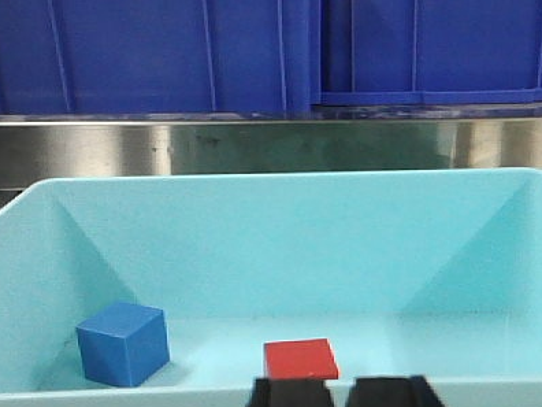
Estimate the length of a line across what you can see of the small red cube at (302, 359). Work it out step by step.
Actual span ≈ 3.5 cm
Endpoints: (264, 359), (334, 359)
Span in pixels = 334 − 264 = 70 px
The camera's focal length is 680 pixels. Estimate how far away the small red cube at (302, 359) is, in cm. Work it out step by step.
Depth = focal length × actual span ÷ span in pixels = 680 × 3.5 ÷ 70 = 34.0 cm
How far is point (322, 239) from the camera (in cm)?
43.4
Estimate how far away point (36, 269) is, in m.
0.396
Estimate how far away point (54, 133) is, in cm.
56.9
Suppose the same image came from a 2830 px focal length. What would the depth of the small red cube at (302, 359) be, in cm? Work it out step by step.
Depth = focal length × actual span ÷ span in pixels = 2830 × 3.5 ÷ 70 = 141.5 cm
